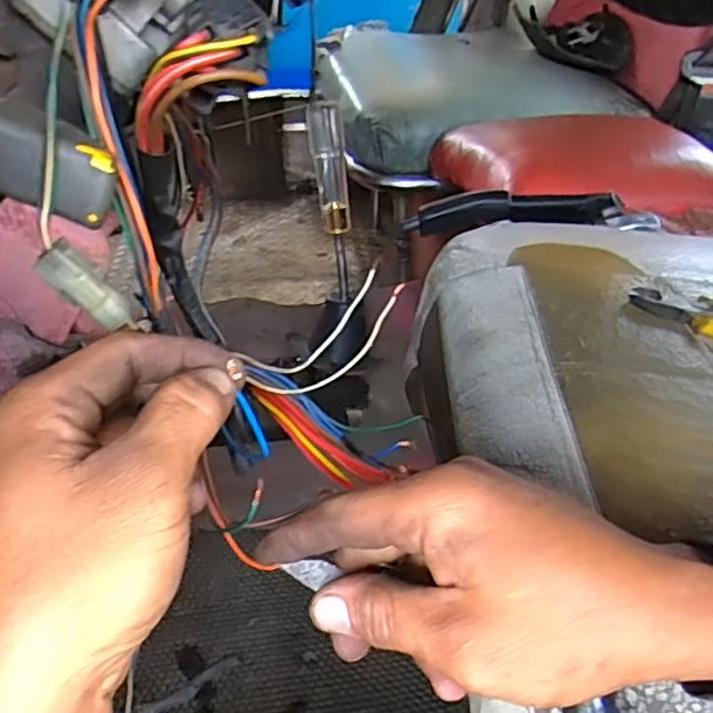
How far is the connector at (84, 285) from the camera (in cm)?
23.8
